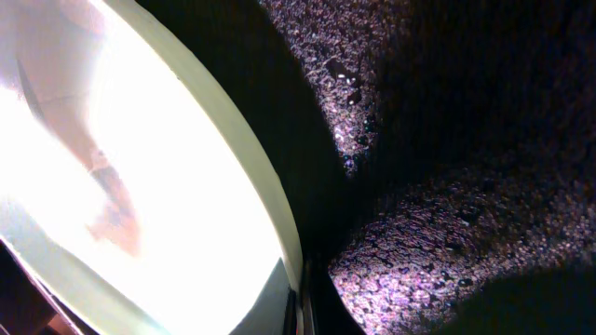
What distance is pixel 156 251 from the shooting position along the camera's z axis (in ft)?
0.48

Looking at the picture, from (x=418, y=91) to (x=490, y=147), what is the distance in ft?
0.06

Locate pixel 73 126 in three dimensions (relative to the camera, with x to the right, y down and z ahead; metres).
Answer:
(-0.095, -0.017, 0.129)

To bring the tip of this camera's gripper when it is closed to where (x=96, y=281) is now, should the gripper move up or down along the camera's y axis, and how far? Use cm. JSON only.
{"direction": "down", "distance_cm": 3.5}

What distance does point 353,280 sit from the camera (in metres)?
0.10

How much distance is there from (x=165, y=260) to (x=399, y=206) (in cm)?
11.8

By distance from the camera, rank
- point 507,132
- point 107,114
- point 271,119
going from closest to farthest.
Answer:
1. point 507,132
2. point 271,119
3. point 107,114

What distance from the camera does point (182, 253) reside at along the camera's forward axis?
13.7 cm

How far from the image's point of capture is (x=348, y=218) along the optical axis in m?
0.09

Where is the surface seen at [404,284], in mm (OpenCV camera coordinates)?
(33, 36, 91)

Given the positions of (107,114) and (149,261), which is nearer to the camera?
(107,114)

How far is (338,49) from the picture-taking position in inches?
2.59

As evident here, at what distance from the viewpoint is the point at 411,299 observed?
0.09m

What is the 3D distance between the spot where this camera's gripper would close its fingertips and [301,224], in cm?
1.6

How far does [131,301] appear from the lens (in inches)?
7.17

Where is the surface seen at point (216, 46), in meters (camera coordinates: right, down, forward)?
(-0.021, -0.031, 0.078)

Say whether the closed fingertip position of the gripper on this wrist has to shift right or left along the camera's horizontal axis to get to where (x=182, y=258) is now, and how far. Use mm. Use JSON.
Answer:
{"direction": "left", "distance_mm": 52}

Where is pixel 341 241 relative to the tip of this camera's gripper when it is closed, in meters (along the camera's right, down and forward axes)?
(0.014, -0.012, -0.002)

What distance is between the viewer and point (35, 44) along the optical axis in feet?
0.37

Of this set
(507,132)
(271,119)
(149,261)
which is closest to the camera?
(507,132)

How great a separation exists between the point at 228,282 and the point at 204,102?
8.5 cm

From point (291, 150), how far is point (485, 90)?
47 mm

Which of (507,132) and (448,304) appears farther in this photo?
(448,304)

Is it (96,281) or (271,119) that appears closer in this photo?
(271,119)

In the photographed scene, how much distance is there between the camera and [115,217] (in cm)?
14.9

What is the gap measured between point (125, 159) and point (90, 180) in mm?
36

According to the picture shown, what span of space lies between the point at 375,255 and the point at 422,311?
0.080 feet
